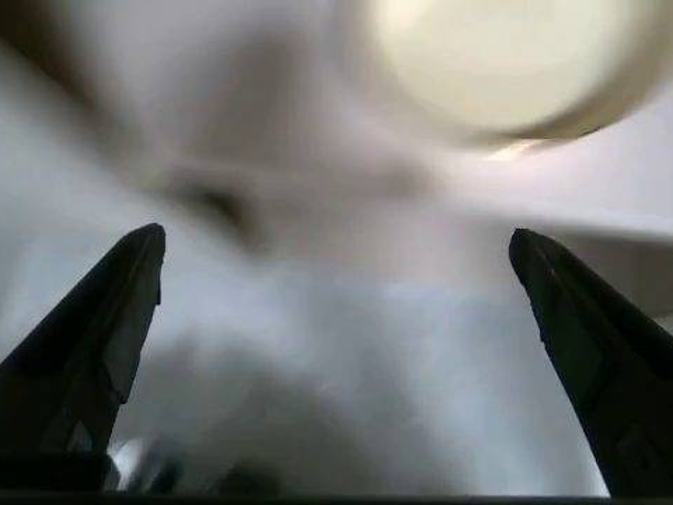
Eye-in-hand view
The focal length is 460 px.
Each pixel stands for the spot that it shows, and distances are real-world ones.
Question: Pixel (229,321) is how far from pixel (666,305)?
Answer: 515 mm.

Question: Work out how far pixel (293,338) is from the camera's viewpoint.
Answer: 653 mm.

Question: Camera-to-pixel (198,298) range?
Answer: 680 mm.

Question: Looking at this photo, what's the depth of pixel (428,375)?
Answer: 622 mm.

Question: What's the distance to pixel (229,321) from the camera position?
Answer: 668 mm.

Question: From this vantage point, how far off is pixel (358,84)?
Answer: 258 mm.

